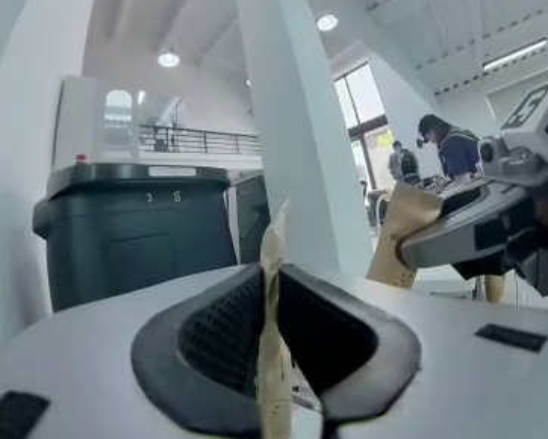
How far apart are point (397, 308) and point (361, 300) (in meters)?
0.01

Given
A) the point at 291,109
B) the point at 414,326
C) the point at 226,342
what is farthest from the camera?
the point at 291,109

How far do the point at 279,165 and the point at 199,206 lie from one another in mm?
260

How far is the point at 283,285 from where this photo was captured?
0.11 m

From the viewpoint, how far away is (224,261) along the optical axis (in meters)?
0.69

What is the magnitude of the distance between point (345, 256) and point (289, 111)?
0.43 meters

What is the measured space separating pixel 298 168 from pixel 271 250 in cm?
53.0

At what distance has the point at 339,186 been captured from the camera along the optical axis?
0.62 meters

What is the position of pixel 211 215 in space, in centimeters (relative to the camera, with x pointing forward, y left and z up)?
(66.2, 18.2, 0.7)

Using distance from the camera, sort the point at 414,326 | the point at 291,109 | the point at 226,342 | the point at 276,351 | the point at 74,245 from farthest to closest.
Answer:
1. the point at 291,109
2. the point at 74,245
3. the point at 276,351
4. the point at 226,342
5. the point at 414,326

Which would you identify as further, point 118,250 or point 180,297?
point 118,250

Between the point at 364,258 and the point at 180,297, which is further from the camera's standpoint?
the point at 364,258

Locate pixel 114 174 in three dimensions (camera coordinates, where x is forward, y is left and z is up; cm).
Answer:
(41.9, 33.8, 7.7)

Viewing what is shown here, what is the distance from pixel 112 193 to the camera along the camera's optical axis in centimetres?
44.2

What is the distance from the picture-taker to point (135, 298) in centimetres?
7.6

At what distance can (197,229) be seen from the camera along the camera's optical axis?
0.62 m

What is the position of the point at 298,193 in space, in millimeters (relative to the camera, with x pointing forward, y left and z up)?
(638, -70, 72)

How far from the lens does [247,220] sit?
38.88 inches

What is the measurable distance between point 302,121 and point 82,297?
0.66 m

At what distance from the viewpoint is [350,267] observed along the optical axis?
0.63 m

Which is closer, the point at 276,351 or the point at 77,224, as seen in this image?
the point at 276,351

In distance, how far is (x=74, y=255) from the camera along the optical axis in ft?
1.27

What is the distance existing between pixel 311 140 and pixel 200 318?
1.833 feet
